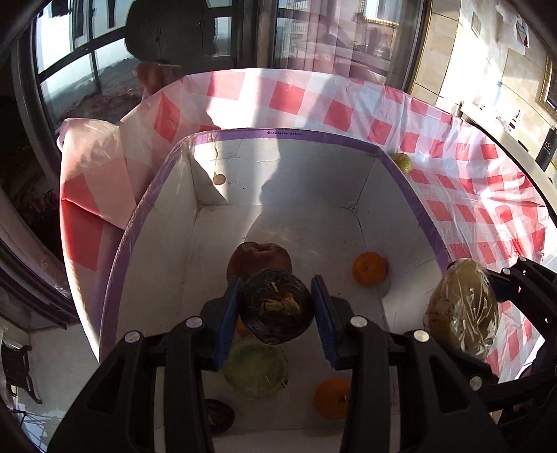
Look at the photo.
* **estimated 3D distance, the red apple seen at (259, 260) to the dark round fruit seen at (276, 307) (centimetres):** 9.9
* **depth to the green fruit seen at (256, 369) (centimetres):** 15.6
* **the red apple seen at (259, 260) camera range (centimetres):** 19.5
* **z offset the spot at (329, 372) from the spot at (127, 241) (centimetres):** 5.0
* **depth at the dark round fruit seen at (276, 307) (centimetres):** 9.8
